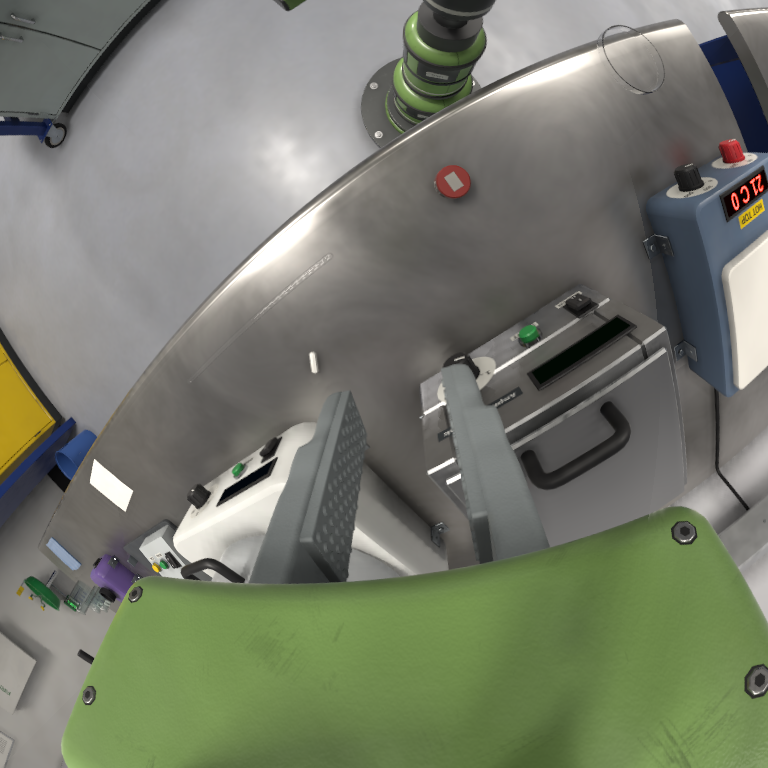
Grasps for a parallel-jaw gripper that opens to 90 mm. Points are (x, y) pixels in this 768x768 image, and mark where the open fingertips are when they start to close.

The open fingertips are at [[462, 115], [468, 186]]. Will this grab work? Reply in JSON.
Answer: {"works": false, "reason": "finger_hits_object"}

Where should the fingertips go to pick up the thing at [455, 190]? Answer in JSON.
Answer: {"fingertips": [[435, 160], [465, 206]]}

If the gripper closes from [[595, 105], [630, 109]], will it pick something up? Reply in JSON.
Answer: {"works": false, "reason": "misses"}

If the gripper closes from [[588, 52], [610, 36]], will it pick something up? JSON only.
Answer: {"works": false, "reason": "slips"}

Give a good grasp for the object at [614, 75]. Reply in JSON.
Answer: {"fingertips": [[613, 92], [615, 62]]}

